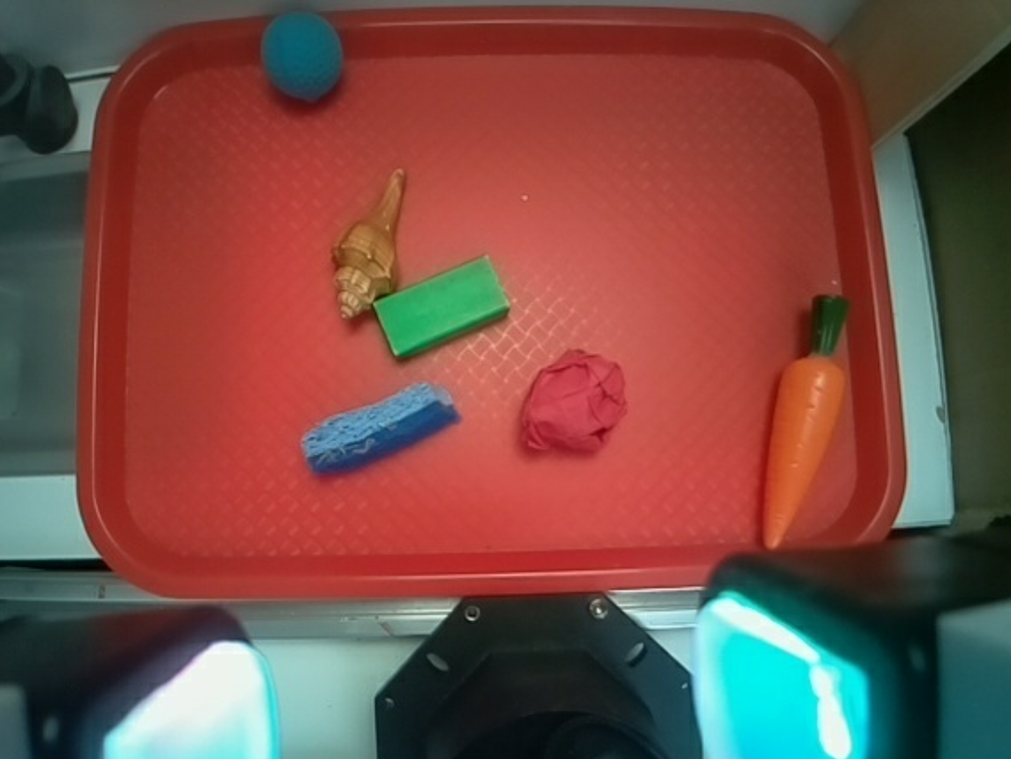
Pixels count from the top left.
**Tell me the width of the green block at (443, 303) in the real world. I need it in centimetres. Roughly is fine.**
3 centimetres

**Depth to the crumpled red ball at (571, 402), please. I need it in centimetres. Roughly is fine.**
26 centimetres

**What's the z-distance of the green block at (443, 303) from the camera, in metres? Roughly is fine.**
0.28 metres

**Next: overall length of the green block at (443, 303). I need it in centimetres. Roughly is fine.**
6 centimetres

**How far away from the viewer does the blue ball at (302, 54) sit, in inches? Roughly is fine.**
11 inches

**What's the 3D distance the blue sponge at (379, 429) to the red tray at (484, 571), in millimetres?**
82 millimetres

